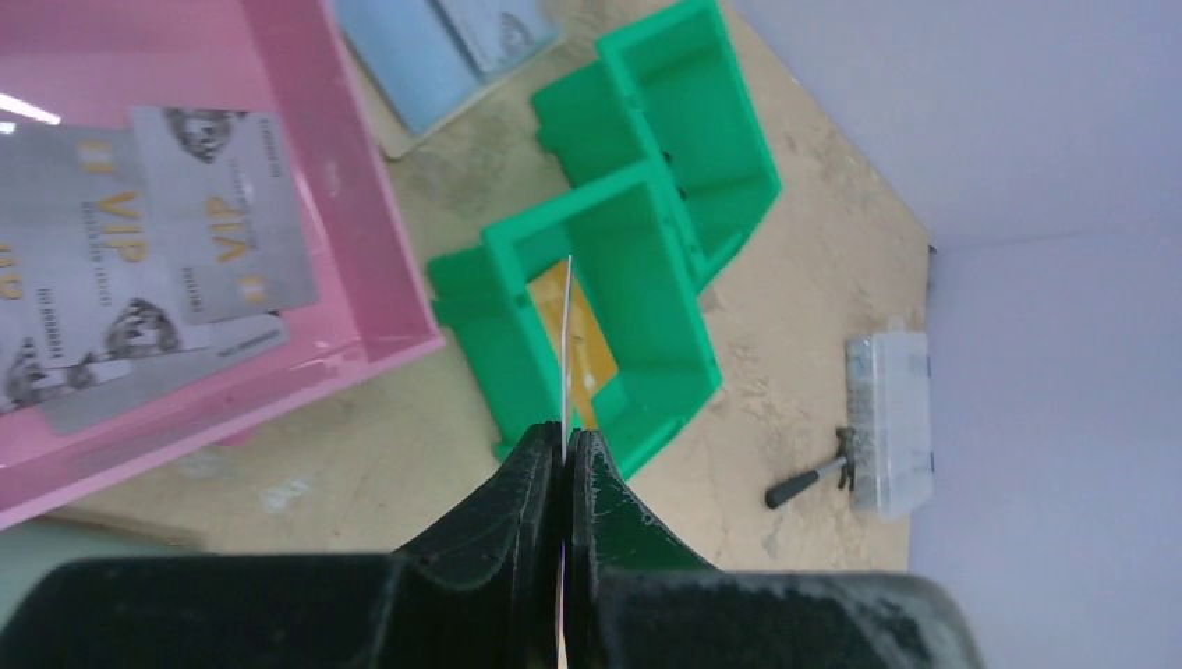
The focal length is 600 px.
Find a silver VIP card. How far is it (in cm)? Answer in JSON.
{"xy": [215, 154], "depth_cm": 24.8}
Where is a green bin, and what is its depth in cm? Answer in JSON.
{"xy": [671, 128], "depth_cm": 43.9}
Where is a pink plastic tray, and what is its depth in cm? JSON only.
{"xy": [101, 56], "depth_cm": 22.3}
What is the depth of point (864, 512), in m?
0.66
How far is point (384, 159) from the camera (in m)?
0.30
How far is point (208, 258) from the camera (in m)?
0.25
